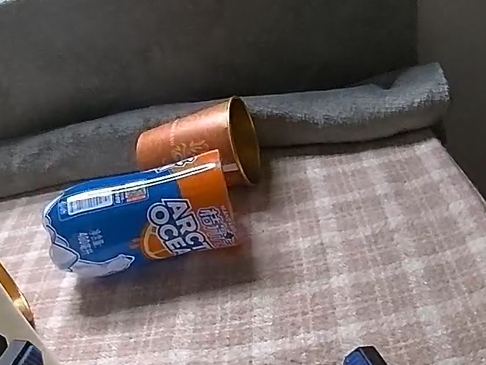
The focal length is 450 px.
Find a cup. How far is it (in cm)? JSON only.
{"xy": [224, 127], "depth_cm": 31.5}
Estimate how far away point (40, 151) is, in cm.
42.7
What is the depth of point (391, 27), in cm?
35.2
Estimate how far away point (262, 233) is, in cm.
31.6
